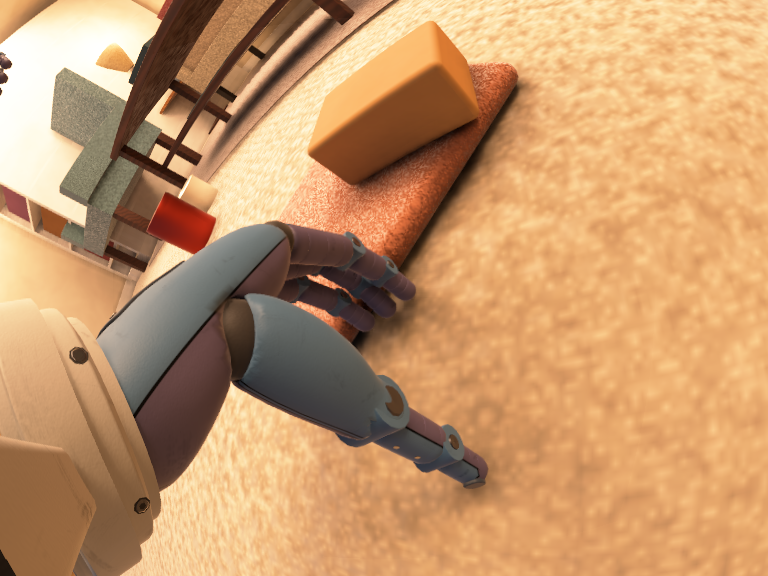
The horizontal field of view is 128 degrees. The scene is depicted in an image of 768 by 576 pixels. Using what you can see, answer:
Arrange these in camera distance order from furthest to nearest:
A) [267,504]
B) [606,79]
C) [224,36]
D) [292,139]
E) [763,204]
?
[224,36]
[292,139]
[267,504]
[606,79]
[763,204]

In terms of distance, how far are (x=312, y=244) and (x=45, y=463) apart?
0.133 meters

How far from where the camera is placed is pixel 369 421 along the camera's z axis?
0.103 m

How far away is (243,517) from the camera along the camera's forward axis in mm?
269

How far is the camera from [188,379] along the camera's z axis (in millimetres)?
63

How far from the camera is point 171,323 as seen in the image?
0.066m

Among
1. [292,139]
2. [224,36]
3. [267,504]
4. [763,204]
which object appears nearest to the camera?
[763,204]

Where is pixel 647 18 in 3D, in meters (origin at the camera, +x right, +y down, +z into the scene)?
(0.214, -0.219, 0.159)

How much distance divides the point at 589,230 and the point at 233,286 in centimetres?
17.0

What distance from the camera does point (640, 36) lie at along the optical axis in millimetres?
162

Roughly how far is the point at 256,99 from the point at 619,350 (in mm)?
1500

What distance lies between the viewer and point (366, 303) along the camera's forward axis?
0.784 feet

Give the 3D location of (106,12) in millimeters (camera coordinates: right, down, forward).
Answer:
(-2694, -2674, 1774)

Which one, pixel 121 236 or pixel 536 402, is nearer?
pixel 536 402

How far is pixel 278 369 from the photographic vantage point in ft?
0.275

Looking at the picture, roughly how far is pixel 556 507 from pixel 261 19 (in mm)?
1214

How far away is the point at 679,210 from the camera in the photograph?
0.411 ft

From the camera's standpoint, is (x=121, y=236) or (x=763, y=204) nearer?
(x=763, y=204)

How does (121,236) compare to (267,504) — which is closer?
(267,504)

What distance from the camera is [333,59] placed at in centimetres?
66.4

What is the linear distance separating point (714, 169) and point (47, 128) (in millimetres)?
3155

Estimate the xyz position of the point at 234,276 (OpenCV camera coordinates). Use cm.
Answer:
(-4.2, -0.3, 9.0)

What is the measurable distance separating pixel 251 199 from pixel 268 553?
22.25 inches
